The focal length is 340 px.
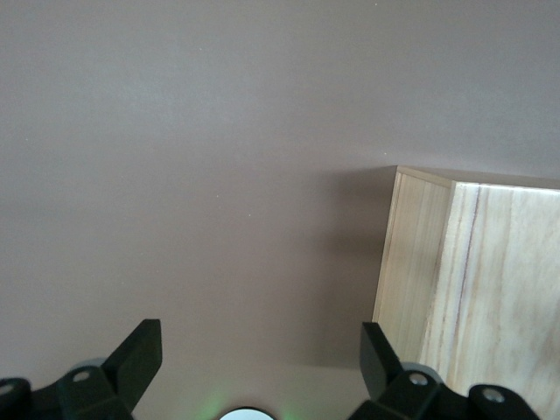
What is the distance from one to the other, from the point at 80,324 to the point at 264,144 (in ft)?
1.650

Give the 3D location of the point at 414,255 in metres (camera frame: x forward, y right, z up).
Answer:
(0.487, 0.190, -0.060)

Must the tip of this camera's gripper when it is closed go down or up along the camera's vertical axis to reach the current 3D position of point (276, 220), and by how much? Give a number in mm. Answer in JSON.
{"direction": "up", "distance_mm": 49}

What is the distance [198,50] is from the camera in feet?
1.809

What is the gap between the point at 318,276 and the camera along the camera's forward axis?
634mm

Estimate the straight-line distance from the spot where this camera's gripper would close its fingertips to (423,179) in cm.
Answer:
39.3

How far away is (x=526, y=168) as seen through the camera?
1.924 feet

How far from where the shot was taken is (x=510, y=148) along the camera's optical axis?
0.579 meters

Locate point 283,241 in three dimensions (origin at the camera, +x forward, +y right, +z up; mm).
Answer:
(619, 1, -50)

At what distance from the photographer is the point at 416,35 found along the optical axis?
543mm

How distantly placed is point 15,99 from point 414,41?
2.209 ft

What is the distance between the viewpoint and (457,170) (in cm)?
58.7

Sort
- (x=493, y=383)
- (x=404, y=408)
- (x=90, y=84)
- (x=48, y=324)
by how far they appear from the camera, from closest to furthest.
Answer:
(x=404, y=408) → (x=493, y=383) → (x=90, y=84) → (x=48, y=324)

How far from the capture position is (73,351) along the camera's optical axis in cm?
67.3

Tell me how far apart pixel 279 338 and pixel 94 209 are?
1.385 feet

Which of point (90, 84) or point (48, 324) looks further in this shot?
point (48, 324)

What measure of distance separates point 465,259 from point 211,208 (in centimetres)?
40.8

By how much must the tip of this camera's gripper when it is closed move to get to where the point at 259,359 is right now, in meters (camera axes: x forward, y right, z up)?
(0.508, -0.036, -0.227)

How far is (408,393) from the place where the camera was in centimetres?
9.8

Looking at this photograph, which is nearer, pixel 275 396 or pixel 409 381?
pixel 409 381

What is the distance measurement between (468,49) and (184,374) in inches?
31.05

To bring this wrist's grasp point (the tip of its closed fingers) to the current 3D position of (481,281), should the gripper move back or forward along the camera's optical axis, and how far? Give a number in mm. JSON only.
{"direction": "forward", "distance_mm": 243}

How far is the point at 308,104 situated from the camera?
1.863 ft

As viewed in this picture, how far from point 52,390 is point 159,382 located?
66.9cm

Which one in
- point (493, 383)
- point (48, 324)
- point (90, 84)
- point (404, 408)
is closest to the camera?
point (404, 408)

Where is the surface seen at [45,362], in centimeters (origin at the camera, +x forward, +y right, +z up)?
(67.9, -48.0, -30.1)

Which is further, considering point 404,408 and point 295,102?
point 295,102
